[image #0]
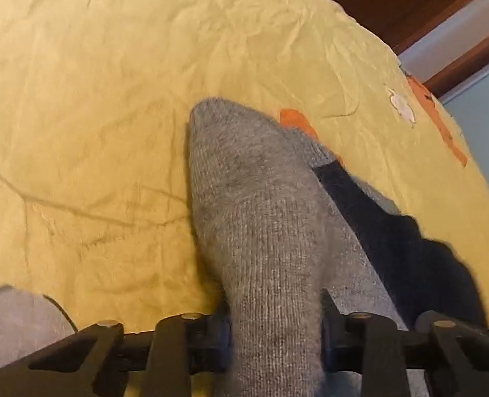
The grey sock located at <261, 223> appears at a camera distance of 6 inches.
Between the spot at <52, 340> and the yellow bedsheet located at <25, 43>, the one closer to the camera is the spot at <52, 340>.
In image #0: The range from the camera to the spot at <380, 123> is 15 inches.
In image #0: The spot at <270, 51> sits 11 inches from the camera.
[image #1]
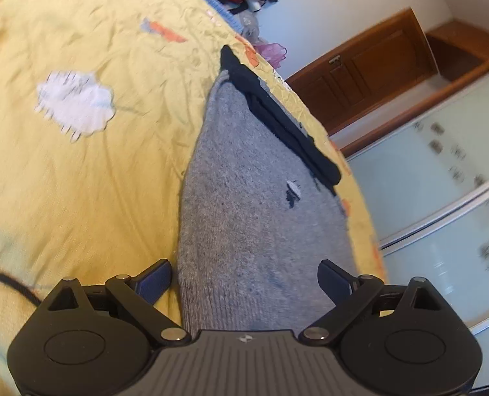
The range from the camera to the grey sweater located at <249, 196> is 10 inches.
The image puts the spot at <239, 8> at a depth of 59 inches.
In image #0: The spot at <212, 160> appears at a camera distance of 7 inches.
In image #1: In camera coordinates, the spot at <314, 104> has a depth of 100 inches.
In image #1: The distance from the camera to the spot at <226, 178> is 9 inches.
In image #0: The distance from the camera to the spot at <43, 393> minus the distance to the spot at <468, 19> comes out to -74 inches.
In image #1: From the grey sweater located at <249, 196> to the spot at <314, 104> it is 104 inches.
